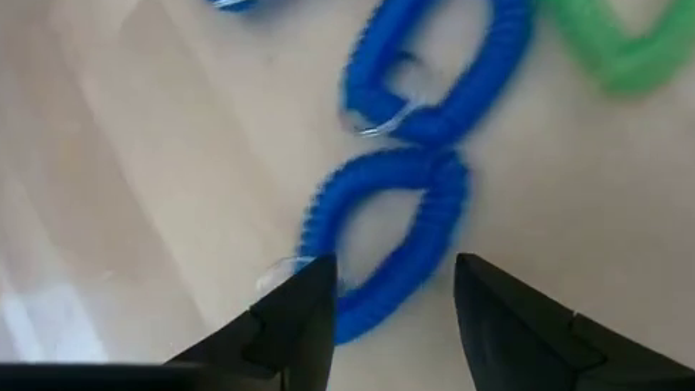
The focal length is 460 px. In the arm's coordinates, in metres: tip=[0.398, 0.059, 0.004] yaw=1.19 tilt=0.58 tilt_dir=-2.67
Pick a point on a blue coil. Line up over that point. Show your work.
Blue coil: pixel (351, 306)
Spot straight below the gripper: (405, 272)
Gap right in the picture ~ -0.016 m
Gap up in the picture ~ -0.009 m
Picture right, in the arm's axes = (cos(yaw), sin(yaw)) = (cos(1.19), sin(1.19)) = (0.372, 0.928)
Picture up, in the arm's axes = (-sin(yaw), cos(yaw)) = (-0.928, 0.372)
Move = gap right * picture right + gap up * picture up = -0.016 * (0.372, 0.928) + (-0.009) * (-0.928, 0.372) = (0.002, -0.018) m
Target = tip + move = (0.398, 0.059) + (0.002, -0.018) = (0.400, 0.041) m
Length of the move = sqrt(0.002**2 + (-0.018)**2) = 0.018 m
Already lined up (within 0.02 m)? 0.018 < 0.02, so yes
